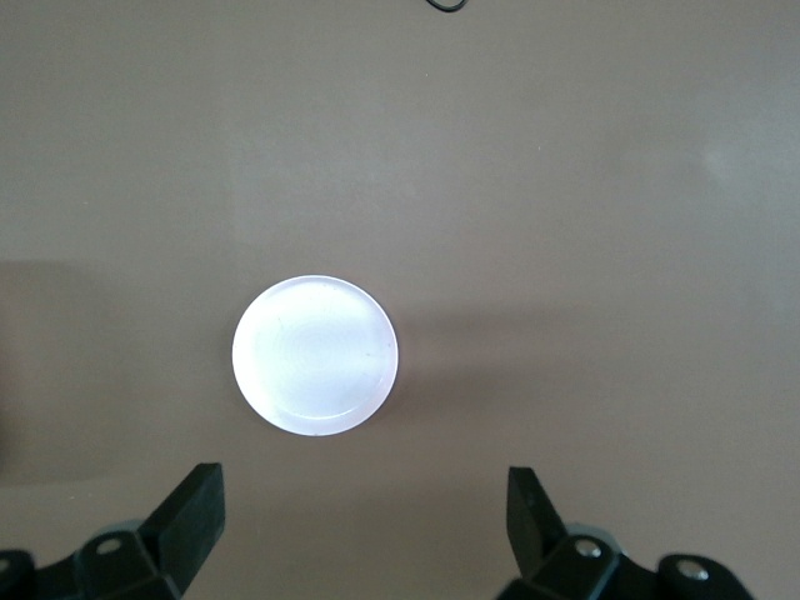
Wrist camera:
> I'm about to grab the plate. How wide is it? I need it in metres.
roughly 0.184 metres
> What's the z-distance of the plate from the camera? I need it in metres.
roughly 0.557 metres
